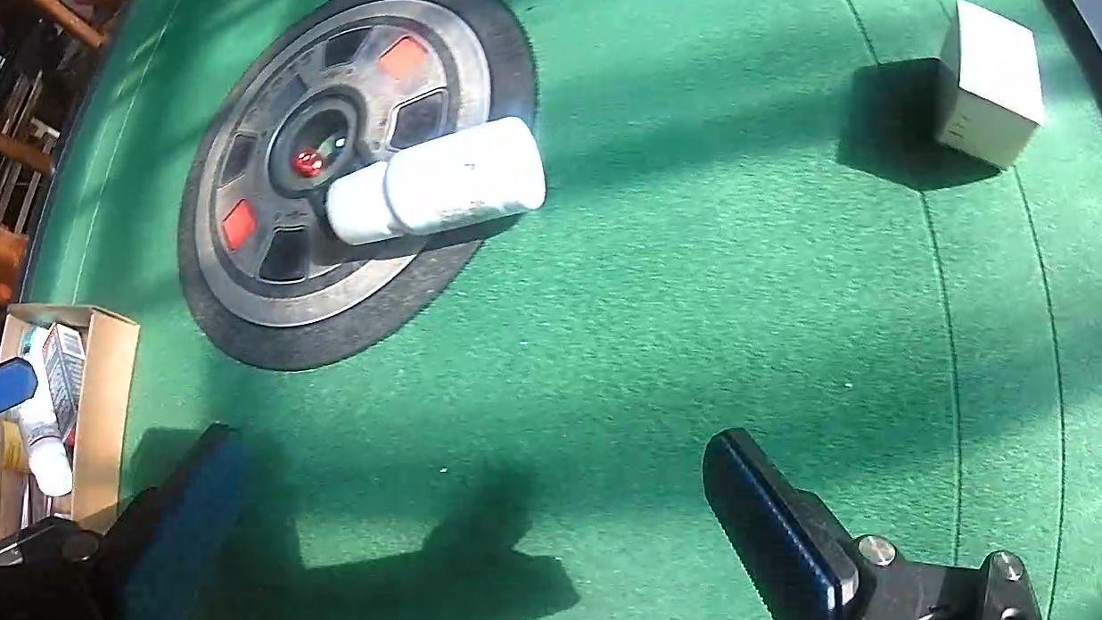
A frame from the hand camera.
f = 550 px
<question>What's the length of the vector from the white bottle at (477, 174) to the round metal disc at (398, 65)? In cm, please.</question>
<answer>11.6</answer>
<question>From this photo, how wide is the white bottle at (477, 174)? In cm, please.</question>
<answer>3.2</answer>
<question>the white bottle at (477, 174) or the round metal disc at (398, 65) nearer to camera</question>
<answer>white bottle</answer>
